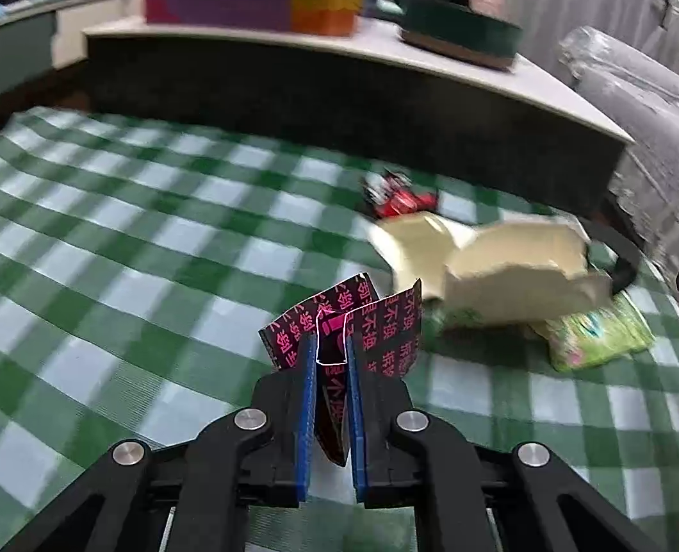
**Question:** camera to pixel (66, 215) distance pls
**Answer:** 23 cm

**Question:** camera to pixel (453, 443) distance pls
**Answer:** 7 cm

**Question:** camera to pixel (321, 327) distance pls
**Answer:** 13 cm

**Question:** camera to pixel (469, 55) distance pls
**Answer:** 34 cm

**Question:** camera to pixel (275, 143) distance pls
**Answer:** 34 cm

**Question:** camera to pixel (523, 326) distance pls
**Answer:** 22 cm

